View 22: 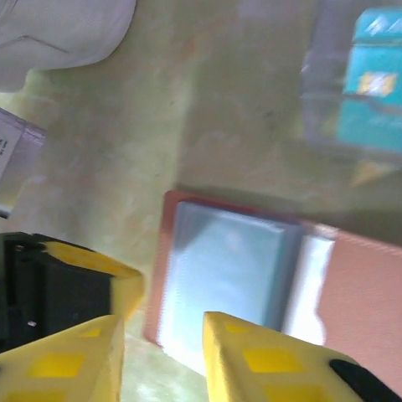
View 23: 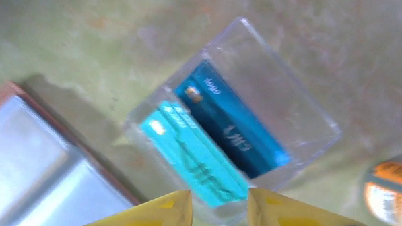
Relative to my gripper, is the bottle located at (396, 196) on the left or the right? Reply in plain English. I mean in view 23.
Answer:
Looks like right.
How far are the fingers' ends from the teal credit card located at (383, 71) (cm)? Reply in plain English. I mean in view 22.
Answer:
Close to 12.0 centimeters.
